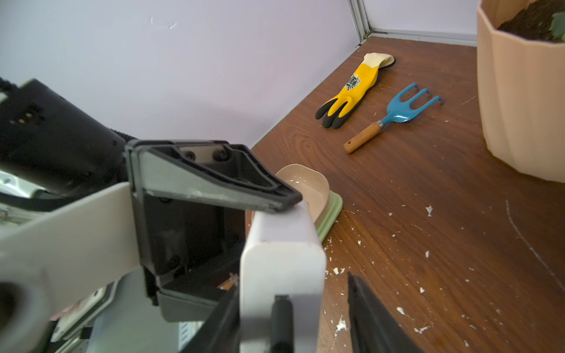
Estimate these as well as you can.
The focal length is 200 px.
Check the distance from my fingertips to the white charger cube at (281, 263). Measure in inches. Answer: 1.6 inches
